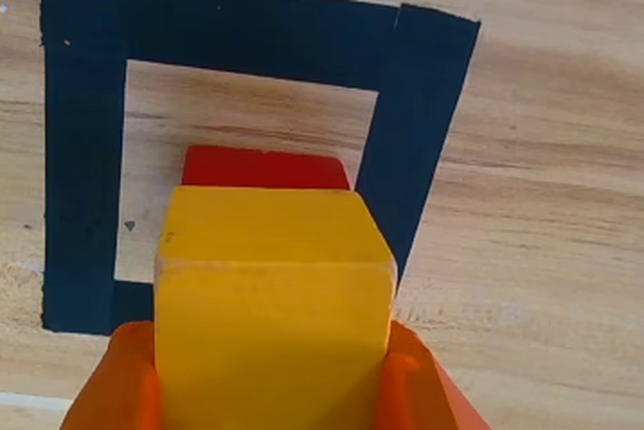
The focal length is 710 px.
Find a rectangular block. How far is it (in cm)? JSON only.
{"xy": [274, 279], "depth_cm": 11.7}
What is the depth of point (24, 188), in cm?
18.9
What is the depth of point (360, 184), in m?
0.188
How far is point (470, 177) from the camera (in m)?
0.186
